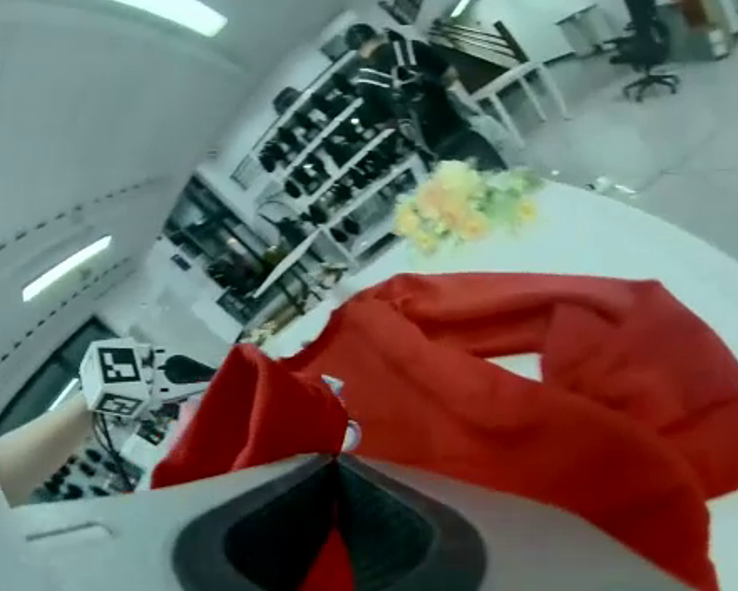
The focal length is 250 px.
Operator: please estimate depth for the spot at (437, 174)
I need it in inches.
Robot: Close to 15.2 inches.
Operator: please estimate depth for the spot at (176, 337)
I need it in inches.
Robot: Close to 131.3 inches.
Operator: please estimate depth for the spot at (347, 339)
I need it in inches.
Robot: Close to 14.5 inches.
Operator: please estimate depth for the spot at (225, 113)
I need it in inches.
Robot: Close to 109.1 inches.
Operator: please estimate depth for the spot at (466, 201)
I need it in inches.
Robot: Close to 13.4 inches.
Operator: please estimate depth for the spot at (123, 251)
I need it in inches.
Robot: Close to 121.5 inches.
